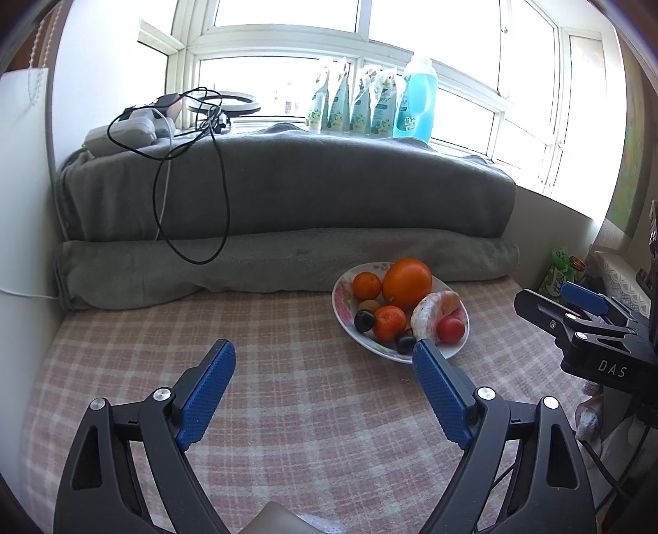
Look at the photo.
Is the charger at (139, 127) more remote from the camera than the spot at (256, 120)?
no
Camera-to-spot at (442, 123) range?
about 1018 mm
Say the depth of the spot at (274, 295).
about 339 mm
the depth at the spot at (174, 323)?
about 273 mm
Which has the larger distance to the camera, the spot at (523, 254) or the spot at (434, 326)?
the spot at (523, 254)
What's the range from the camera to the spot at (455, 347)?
about 246 mm
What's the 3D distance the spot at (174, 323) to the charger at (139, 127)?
about 279 mm
